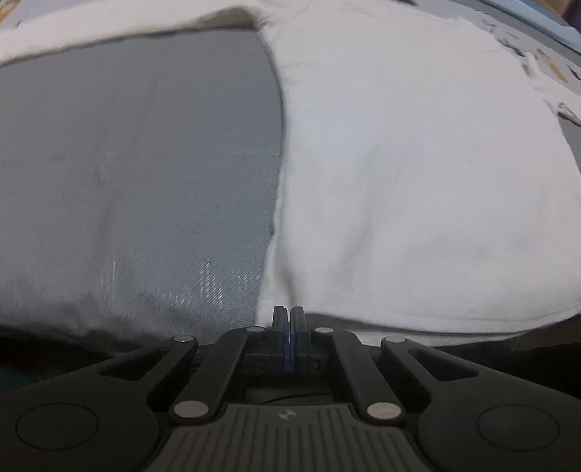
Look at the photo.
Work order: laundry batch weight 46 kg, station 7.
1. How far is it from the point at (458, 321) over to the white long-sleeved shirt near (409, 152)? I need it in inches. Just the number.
6.1
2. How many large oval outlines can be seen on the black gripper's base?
There are two large oval outlines.
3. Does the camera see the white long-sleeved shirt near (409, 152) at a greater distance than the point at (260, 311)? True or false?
true
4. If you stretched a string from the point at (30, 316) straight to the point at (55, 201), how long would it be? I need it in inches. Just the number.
3.6
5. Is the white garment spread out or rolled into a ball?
Spread out
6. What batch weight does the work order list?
46 kg
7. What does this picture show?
A white long-sleeved top lies on a grey surface, with a black gripper in front of it at the bottom of the view.
